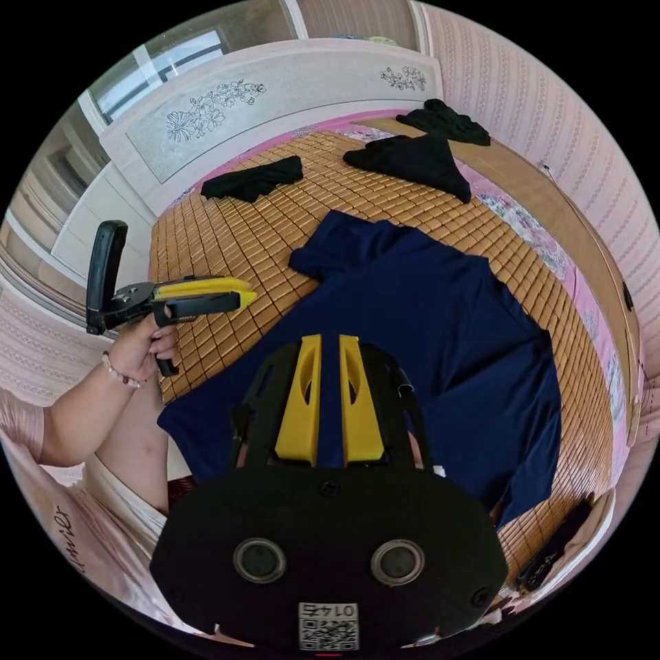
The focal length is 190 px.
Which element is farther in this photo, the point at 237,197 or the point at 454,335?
the point at 237,197

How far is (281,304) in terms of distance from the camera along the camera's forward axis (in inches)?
11.42

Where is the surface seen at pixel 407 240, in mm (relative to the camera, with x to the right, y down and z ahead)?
(134, -158, 288)

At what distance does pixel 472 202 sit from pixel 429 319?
1.208 feet

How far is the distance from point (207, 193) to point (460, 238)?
1.979ft

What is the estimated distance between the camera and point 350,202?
352 millimetres

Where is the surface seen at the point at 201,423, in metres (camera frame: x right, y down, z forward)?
(-0.190, 0.133, 0.236)

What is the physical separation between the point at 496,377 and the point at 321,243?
34.7cm

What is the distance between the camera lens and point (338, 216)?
336 millimetres

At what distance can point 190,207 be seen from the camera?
46.7cm

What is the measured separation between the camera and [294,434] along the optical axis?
63 mm

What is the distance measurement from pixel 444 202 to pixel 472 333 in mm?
314

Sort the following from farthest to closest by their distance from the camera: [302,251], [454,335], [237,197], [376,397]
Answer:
1. [237,197]
2. [302,251]
3. [454,335]
4. [376,397]

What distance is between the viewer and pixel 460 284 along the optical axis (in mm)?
254

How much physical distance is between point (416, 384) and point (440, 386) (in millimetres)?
31

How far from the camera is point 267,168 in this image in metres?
0.37

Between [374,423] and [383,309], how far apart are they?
0.21 m

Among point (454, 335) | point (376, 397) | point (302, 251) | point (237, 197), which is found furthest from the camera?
point (237, 197)

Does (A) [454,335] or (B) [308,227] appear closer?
(A) [454,335]

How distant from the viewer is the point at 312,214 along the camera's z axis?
0.35 m

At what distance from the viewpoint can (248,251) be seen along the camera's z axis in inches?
13.47

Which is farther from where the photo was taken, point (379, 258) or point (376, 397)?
point (379, 258)

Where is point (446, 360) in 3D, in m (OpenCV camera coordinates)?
(0.154, 0.034, 0.222)
